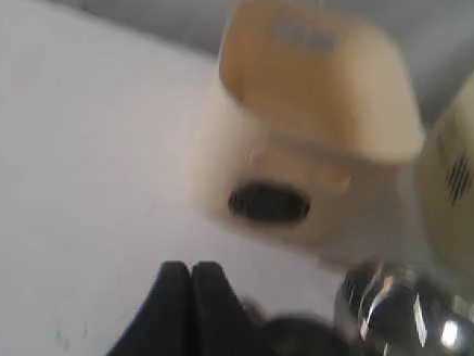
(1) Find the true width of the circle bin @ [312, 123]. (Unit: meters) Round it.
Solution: I'd estimate 0.16 m.
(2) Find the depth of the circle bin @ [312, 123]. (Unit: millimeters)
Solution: It's about 644 mm away.
